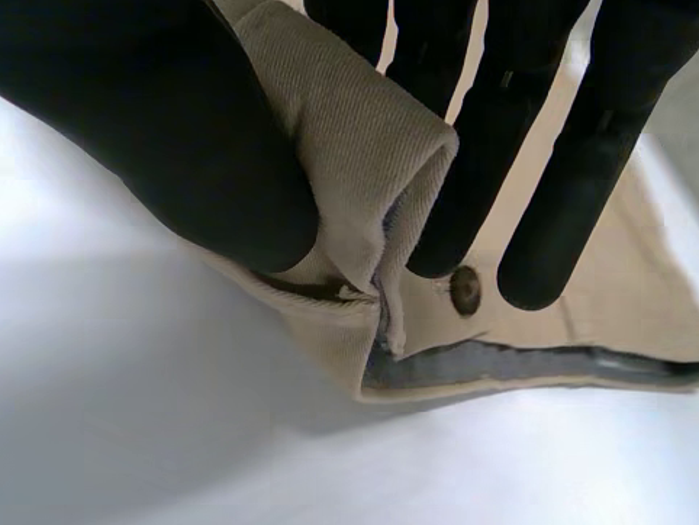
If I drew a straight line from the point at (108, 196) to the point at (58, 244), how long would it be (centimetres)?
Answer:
Best guess: 2.4 centimetres.
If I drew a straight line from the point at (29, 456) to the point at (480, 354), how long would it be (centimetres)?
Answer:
Best guess: 16.8 centimetres.
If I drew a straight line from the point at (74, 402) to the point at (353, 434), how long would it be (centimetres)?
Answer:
Best guess: 8.2 centimetres.
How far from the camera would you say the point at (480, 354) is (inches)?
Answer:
About 9.3 inches.
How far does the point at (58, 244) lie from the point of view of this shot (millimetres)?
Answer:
Around 156 millimetres.
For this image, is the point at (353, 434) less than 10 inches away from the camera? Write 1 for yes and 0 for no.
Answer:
1
